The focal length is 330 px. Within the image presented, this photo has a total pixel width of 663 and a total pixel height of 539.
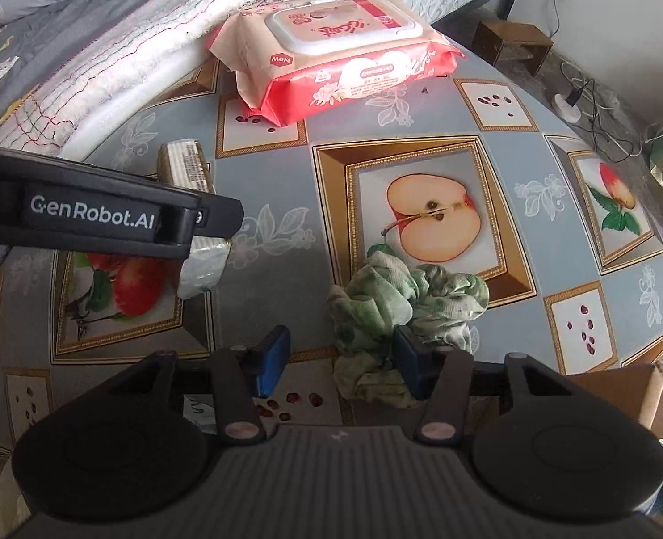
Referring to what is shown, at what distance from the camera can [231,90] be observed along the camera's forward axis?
0.819ft

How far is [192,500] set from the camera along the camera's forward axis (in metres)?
0.039

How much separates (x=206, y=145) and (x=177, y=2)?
7.61 inches

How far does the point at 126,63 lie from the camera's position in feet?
0.653

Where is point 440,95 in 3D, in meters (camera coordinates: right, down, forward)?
(0.096, -0.154, 0.256)

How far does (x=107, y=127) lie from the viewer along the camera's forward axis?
22.5 centimetres

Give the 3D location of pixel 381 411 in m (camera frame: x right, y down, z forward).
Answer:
(0.028, 0.081, 0.176)

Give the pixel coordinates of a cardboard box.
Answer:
[657,398]

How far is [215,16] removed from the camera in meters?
0.230

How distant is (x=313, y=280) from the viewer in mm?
201

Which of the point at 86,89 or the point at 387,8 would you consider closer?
the point at 86,89

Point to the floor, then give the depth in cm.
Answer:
[612, 130], 90.0 cm

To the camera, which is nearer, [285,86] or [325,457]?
[325,457]

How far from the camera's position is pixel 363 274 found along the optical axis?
0.165 m

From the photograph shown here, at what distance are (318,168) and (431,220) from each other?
86mm

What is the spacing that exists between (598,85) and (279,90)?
1658 mm

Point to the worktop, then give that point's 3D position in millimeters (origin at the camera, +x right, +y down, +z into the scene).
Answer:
[291,170], at (-29, -69, 226)

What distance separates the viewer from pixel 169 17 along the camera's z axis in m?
0.214

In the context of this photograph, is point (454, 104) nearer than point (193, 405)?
No

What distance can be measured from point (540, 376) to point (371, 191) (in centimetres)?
17.3
